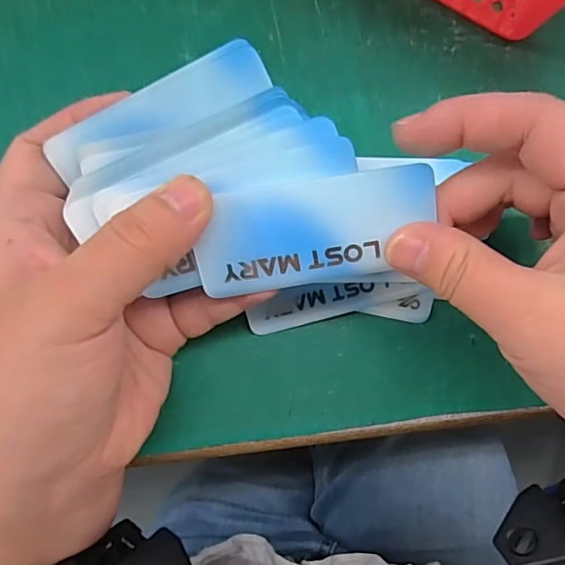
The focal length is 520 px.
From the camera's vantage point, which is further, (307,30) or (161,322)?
(307,30)

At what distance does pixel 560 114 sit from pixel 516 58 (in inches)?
5.10

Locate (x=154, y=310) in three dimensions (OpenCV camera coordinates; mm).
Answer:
(-46, 11, 200)

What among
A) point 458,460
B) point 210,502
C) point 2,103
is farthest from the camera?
point 210,502

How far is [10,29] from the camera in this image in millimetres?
250

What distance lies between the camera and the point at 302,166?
175 mm

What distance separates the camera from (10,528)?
167mm

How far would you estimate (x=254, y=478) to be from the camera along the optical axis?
1.421 ft

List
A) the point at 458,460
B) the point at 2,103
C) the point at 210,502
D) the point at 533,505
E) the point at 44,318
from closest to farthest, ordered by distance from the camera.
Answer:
the point at 44,318 → the point at 533,505 → the point at 2,103 → the point at 458,460 → the point at 210,502

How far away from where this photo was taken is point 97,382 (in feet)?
0.520

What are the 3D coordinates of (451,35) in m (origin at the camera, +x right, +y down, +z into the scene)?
(0.081, -0.116, 0.251)

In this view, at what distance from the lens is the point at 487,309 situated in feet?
0.495

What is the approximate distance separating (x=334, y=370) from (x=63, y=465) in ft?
0.349

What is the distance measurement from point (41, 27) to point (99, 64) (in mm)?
28

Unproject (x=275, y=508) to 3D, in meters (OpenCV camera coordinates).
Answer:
(-0.004, 0.179, 0.402)

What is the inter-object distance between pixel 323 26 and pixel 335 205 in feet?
0.393

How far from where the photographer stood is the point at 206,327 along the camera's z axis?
0.202 metres

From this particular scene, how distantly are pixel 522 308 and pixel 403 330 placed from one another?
0.277 ft

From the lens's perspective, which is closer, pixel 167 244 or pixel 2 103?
pixel 167 244

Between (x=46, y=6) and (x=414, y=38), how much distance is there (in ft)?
0.533

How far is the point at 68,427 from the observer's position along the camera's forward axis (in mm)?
158

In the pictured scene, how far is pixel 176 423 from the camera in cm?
21.8

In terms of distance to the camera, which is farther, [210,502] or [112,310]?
[210,502]
